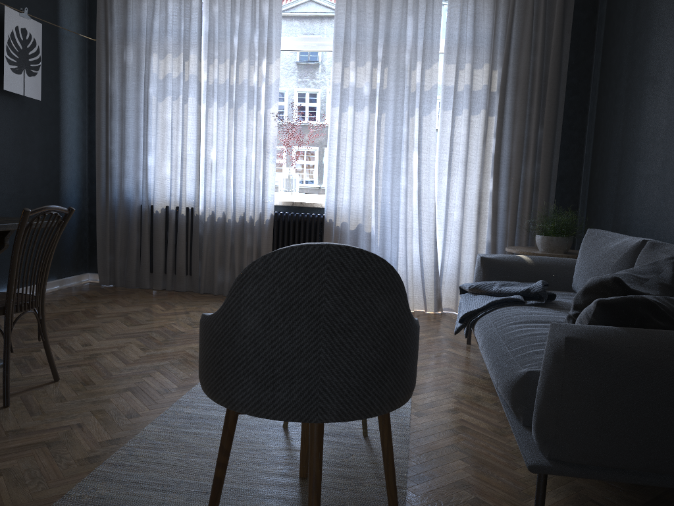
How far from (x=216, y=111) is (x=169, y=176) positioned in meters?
0.70

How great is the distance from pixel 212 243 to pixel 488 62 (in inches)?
106

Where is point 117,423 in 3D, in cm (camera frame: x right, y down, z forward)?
(-85, 62, 226)

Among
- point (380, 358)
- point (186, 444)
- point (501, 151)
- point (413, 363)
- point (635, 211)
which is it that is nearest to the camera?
point (380, 358)

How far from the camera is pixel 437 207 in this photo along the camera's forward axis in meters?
4.72

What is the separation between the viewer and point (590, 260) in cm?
302

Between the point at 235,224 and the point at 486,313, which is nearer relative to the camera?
the point at 486,313

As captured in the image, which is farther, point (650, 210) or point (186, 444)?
point (650, 210)

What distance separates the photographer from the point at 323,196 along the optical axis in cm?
522

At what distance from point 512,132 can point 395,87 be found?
0.98 meters

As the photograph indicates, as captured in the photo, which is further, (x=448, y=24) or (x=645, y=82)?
(x=448, y=24)

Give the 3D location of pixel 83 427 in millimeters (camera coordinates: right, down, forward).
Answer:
(-960, 625, 2213)

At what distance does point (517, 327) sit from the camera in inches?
98.0

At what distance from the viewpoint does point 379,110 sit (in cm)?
466

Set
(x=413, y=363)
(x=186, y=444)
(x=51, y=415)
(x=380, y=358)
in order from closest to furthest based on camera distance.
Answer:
(x=380, y=358) → (x=413, y=363) → (x=186, y=444) → (x=51, y=415)

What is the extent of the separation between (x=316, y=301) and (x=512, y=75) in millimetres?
3783

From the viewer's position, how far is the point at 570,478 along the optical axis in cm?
199

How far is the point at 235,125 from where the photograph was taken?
15.9 feet

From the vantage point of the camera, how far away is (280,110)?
205 inches

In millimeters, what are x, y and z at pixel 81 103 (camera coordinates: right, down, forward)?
(-2257, -1404, 5152)

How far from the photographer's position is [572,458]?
1576mm

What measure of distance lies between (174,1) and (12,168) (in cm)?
188

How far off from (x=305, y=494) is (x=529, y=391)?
2.53 feet
